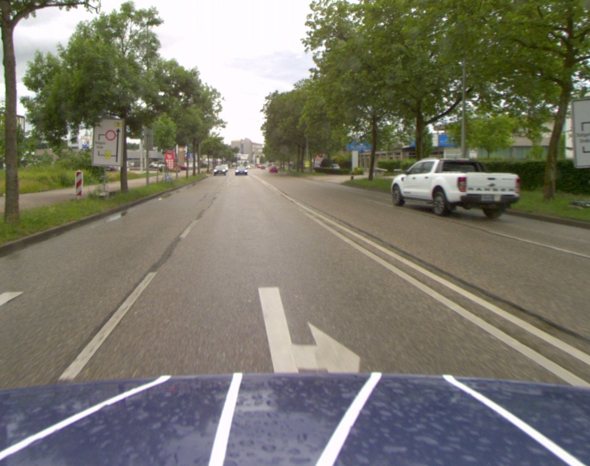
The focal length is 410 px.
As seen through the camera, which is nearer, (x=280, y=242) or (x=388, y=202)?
(x=280, y=242)

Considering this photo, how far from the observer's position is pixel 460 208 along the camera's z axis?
39.7 ft

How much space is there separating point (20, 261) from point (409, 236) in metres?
8.24

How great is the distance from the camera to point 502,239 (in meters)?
10.5

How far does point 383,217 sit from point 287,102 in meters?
51.1

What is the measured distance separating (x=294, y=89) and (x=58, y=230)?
5340cm

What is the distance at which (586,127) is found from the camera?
42.3ft

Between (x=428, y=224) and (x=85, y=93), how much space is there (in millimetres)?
13288

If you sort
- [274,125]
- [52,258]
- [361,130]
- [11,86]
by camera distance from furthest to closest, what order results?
[274,125]
[361,130]
[11,86]
[52,258]

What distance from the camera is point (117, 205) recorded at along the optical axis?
599 inches

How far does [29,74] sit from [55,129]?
312 cm

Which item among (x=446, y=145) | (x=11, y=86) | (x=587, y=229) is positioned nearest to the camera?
(x=11, y=86)

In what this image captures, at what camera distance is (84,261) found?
715 centimetres

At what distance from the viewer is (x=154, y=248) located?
8.32 metres

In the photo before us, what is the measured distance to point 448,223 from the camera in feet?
41.3

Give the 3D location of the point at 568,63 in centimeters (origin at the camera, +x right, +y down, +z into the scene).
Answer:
(925, -592, 1484)

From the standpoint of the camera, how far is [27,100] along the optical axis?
1663 centimetres

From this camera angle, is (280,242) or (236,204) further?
(236,204)

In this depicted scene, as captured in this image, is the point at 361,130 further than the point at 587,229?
Yes

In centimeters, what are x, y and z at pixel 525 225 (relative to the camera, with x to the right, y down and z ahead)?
(600, -31, 1205)

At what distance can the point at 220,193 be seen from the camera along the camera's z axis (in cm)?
2330

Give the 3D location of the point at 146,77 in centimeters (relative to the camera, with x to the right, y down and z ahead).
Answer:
(-646, -664, 1618)

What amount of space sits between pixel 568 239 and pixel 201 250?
8598 mm
